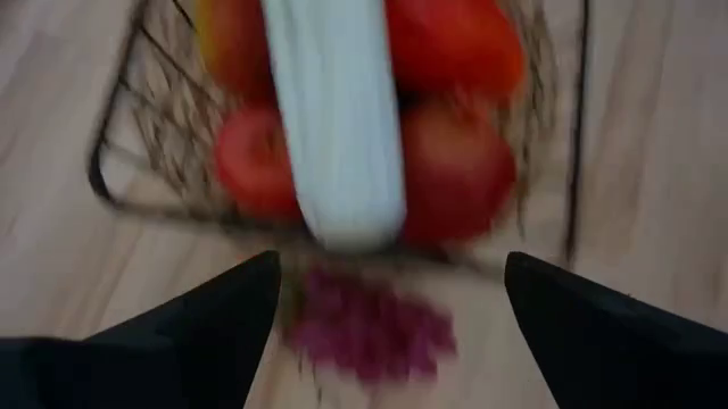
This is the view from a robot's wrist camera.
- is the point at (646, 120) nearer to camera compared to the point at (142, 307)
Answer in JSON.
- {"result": false}
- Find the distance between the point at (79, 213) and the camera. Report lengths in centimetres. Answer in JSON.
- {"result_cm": 25.6}
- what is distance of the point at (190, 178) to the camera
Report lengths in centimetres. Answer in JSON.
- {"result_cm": 27.2}
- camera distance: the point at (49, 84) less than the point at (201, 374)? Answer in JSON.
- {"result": false}
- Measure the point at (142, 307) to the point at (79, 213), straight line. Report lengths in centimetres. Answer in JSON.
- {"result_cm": 8.1}
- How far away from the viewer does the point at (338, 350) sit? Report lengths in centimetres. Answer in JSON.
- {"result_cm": 24.0}
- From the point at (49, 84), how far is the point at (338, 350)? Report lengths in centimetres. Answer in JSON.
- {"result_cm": 29.2}
